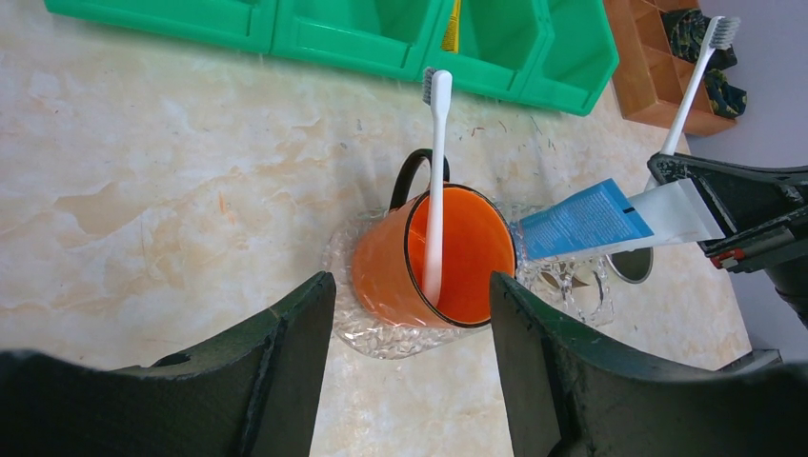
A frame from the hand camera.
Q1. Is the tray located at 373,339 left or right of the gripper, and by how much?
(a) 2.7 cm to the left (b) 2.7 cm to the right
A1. a

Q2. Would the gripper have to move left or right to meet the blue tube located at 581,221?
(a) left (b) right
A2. b

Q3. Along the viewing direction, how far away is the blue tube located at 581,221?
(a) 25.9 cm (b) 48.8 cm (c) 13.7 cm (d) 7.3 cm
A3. a

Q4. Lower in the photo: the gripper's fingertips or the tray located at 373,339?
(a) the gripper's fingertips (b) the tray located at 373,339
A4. b

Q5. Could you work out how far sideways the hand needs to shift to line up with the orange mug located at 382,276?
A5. 1.7 cm to the left

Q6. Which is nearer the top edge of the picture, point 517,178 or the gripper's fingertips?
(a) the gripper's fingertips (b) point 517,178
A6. b

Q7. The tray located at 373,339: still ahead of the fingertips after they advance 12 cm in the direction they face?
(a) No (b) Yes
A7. a

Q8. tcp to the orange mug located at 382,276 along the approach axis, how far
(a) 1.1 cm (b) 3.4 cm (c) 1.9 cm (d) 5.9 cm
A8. d

